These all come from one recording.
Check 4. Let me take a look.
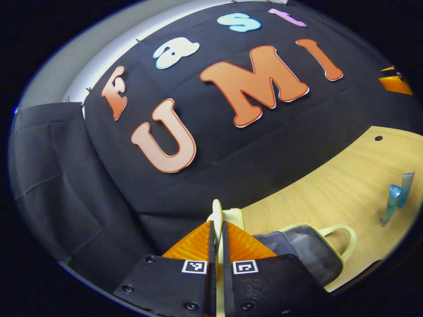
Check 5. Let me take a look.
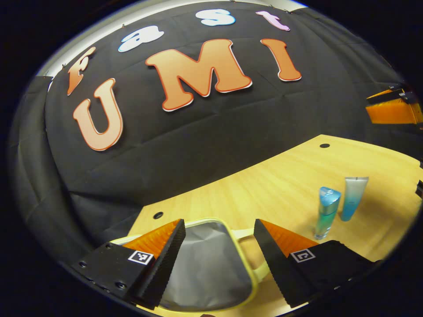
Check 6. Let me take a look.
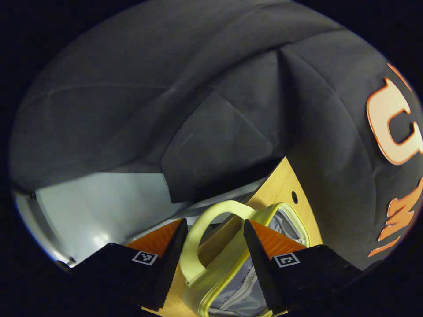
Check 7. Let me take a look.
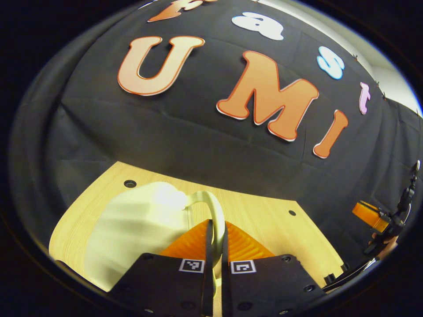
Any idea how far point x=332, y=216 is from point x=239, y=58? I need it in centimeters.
About 179.8 centimeters, straight-line.
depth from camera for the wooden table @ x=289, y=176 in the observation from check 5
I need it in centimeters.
Approximately 48.8 centimeters.
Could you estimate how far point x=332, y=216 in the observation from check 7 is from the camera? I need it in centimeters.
Depth: 99.8 centimeters.
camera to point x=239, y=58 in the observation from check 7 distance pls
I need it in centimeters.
Roughly 39.2 centimeters.
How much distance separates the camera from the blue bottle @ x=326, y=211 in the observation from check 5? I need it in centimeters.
Its depth is about 15.8 centimeters.
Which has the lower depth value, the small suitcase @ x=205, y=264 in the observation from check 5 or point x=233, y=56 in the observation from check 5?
The nearer one is the small suitcase @ x=205, y=264 in the observation from check 5.
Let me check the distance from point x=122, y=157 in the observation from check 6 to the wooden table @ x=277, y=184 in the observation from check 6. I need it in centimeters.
Best guess: 66.5 centimeters.
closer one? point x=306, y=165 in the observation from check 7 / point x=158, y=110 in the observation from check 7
The nearer one is point x=158, y=110 in the observation from check 7.
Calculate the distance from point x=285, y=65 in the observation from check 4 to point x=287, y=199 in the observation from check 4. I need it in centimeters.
Looks like 71.0 centimeters.
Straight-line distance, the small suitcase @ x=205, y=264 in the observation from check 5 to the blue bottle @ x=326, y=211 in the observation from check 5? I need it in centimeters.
That's roughly 29.2 centimeters.
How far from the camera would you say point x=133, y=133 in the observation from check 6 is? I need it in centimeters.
Roughly 47.0 centimeters.
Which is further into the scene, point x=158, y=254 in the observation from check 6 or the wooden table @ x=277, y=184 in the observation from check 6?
The farther one is the wooden table @ x=277, y=184 in the observation from check 6.
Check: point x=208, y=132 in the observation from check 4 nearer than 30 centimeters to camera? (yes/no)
no
